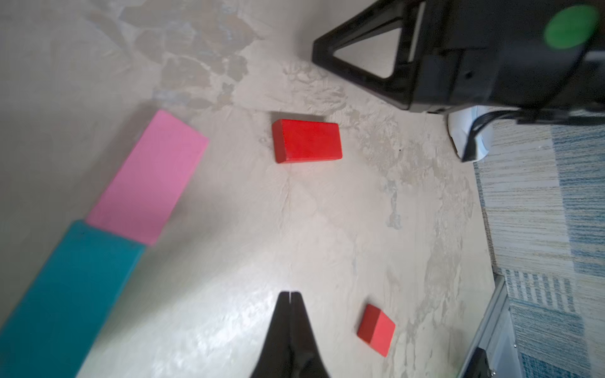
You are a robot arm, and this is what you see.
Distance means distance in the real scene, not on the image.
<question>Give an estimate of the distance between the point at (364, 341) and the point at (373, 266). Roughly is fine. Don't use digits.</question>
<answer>seven centimetres</answer>
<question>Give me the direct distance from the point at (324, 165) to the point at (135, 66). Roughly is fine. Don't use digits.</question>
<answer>fourteen centimetres</answer>
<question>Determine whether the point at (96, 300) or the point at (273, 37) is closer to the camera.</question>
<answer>the point at (96, 300)</answer>
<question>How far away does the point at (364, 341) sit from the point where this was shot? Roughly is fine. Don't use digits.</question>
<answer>twenty centimetres</answer>
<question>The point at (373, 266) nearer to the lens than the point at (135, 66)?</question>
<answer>no</answer>
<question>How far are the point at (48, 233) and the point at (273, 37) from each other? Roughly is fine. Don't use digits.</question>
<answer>seventeen centimetres</answer>
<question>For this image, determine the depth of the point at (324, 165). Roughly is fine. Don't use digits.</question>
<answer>eighteen centimetres</answer>
